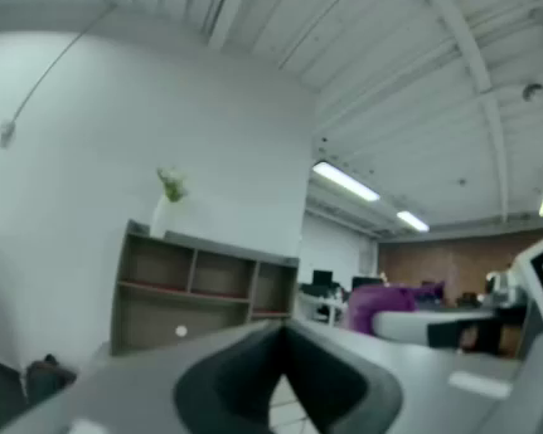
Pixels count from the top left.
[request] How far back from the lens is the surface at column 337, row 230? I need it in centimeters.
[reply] Estimated at 516.9 cm.
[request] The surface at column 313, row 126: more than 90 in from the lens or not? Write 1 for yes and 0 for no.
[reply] 0
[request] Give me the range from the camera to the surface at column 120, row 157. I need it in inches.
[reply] It's roughly 31.7 in from the lens.
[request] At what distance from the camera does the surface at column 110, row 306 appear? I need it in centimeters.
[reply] The surface at column 110, row 306 sits about 68.2 cm away.
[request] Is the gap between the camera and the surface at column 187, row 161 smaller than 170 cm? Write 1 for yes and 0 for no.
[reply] 1
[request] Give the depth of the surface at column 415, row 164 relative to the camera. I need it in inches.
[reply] That's 89.6 in.
